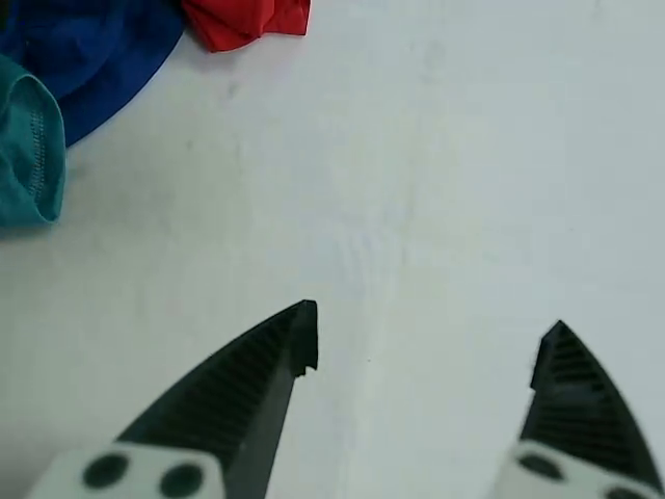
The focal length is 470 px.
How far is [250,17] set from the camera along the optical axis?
280 mm

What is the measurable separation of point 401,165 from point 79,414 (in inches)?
9.28

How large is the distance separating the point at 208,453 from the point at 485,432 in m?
0.254

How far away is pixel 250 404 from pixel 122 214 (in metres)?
0.214

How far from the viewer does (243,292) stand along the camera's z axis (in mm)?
277

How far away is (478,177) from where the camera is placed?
1.027 ft

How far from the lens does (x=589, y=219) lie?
32.4cm

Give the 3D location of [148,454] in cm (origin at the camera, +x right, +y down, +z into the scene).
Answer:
(-3.2, 3.3, 7.6)

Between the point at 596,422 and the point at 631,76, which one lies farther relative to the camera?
the point at 631,76

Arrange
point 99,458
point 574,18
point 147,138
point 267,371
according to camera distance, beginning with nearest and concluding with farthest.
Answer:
point 99,458
point 267,371
point 147,138
point 574,18

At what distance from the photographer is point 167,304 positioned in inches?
10.57

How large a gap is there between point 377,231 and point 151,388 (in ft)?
0.525

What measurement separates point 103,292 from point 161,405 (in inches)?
7.91

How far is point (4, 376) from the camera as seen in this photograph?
0.249 metres

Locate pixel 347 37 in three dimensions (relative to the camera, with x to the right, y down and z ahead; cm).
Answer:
(0.2, -13.9, 30.8)

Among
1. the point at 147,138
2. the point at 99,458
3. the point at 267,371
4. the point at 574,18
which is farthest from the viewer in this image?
the point at 574,18

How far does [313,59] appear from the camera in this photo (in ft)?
0.989

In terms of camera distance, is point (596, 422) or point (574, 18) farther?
point (574, 18)

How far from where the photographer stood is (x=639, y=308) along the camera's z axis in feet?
1.058

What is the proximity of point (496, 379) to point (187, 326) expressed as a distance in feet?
0.632

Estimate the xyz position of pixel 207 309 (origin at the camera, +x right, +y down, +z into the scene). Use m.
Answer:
(-0.079, 0.034, 0.272)

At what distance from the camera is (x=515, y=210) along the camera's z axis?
0.315 meters
